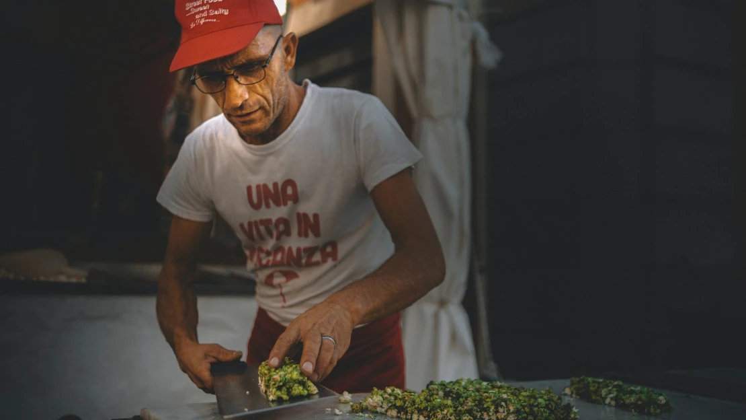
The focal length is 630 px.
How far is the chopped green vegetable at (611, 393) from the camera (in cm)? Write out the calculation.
Edge pixels: (569, 383), (671, 407)
Actual size ≈ 25.3 cm
Apparent size = √((671 − 569)² + (407 − 383)²) = 105 px
Distance from the camera = focal length × actual size / apparent size = 630 × 25.3 / 105 = 151.8 cm
